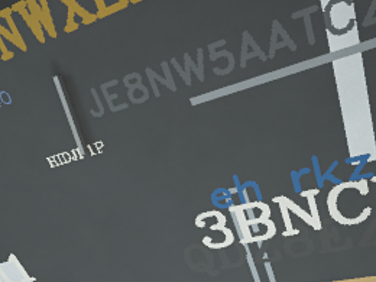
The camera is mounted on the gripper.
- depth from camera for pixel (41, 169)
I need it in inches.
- It's 7.7 in away.
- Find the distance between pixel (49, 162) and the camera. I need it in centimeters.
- It's about 19.2 cm away.
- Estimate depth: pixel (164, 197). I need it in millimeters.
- It's 191 mm away.
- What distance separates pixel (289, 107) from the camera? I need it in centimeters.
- 16.7 cm from the camera.
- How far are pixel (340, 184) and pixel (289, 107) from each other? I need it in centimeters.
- That's roughly 4.1 cm.
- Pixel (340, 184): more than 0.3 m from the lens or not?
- No
